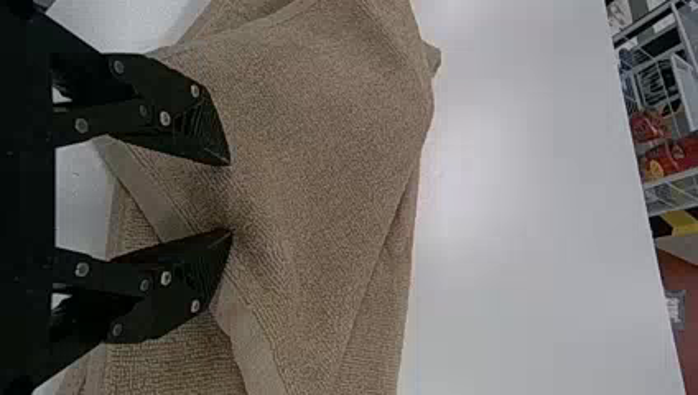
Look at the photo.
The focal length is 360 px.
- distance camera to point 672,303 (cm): 159.3
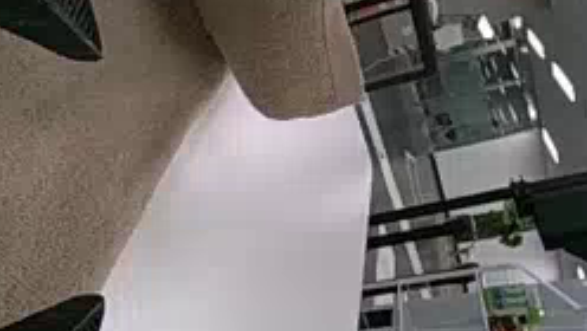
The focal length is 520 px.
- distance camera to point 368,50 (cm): 605.3
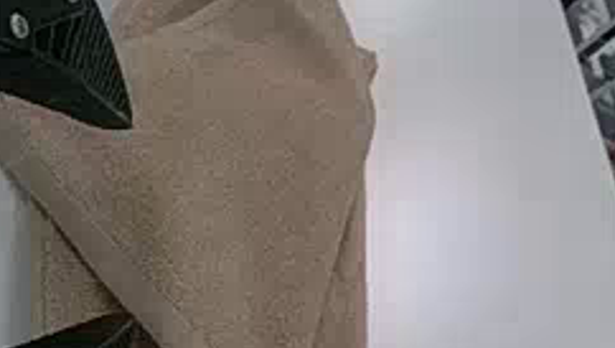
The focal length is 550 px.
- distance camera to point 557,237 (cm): 47.8
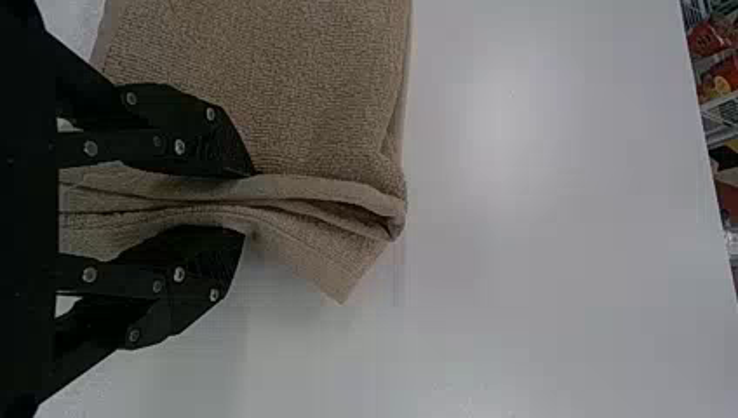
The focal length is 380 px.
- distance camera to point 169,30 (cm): 20.6
